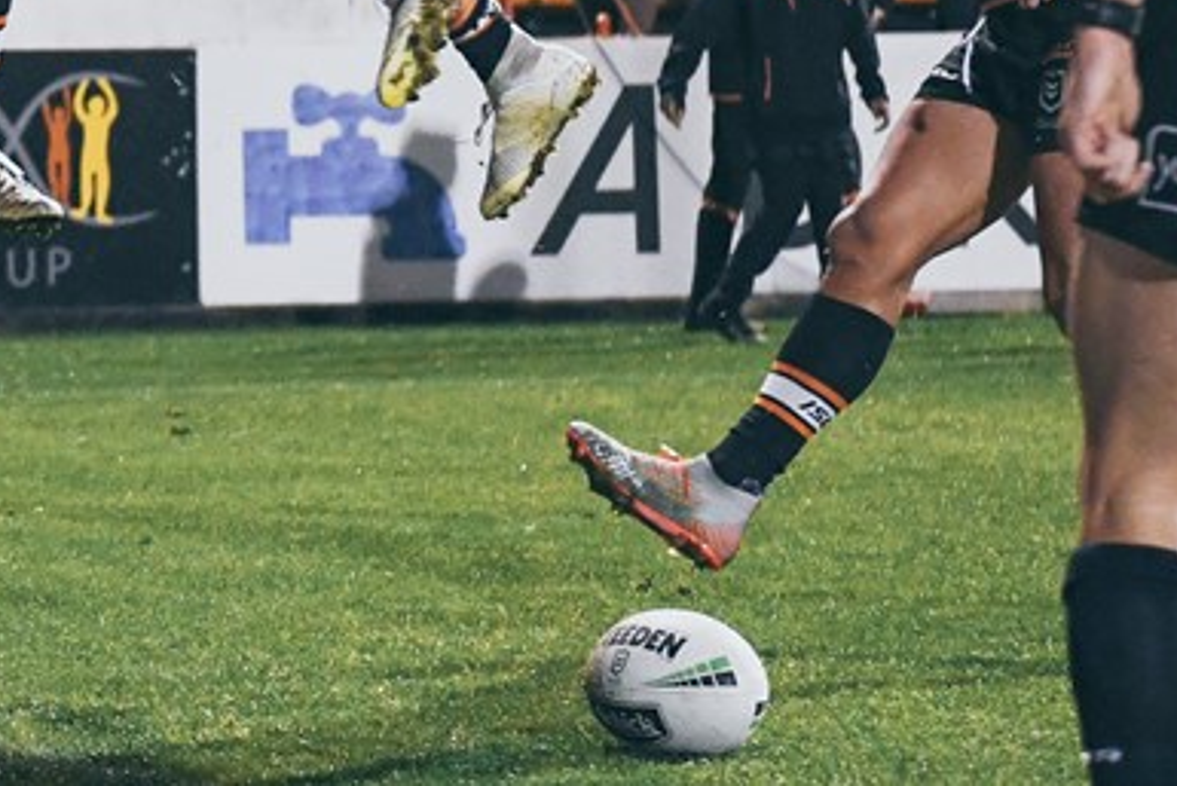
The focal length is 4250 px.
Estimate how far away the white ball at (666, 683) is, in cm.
800.8
